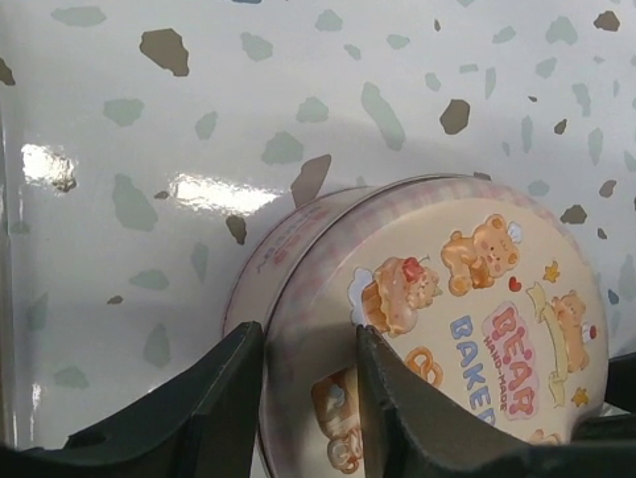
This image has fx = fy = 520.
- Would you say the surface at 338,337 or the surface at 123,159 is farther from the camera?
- The surface at 123,159.
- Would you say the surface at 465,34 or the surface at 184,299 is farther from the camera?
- The surface at 465,34.
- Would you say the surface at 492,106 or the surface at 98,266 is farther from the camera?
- The surface at 492,106.
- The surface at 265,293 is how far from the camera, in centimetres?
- 16 centimetres.
